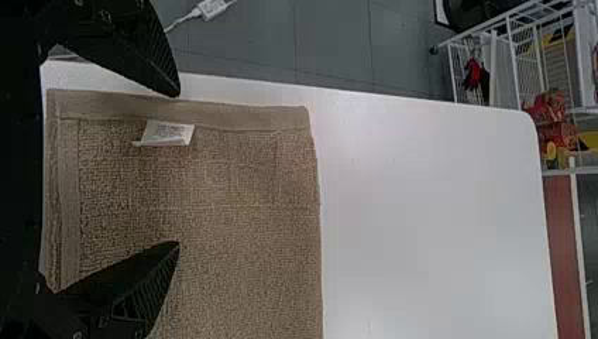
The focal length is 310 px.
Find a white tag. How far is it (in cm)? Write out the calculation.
Position in the image: (167, 133)
Opposite edges: (163, 121), (163, 144)
Apparent span = 144 − 121 = 23 px
True span ≈ 1.5 cm
Distance = focal length × true span / apparent span = 310 × 1.5 / 23 = 20.2 cm
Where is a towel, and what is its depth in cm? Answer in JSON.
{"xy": [240, 212], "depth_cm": 21.5}
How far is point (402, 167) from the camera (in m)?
0.30
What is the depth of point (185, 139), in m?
0.20
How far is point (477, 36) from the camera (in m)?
1.66
